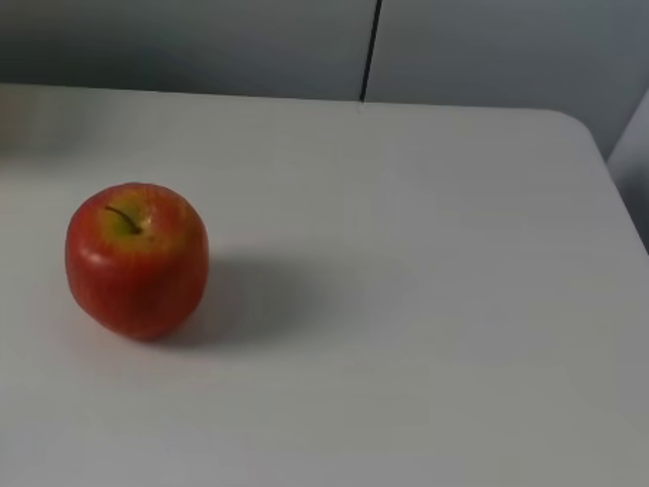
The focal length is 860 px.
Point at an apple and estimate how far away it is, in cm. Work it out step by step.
Location: (135, 258)
Edge pixels: (137, 182), (137, 339)
Size in the image = 339 - 182 = 157 px
Physical size ≈ 8.5 cm
Distance from the camera = focal length * physical size / size in the image = 860 * 8.5 / 157 = 46.6 cm
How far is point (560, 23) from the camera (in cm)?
70.6
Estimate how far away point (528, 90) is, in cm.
75.2
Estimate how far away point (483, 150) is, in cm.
64.5
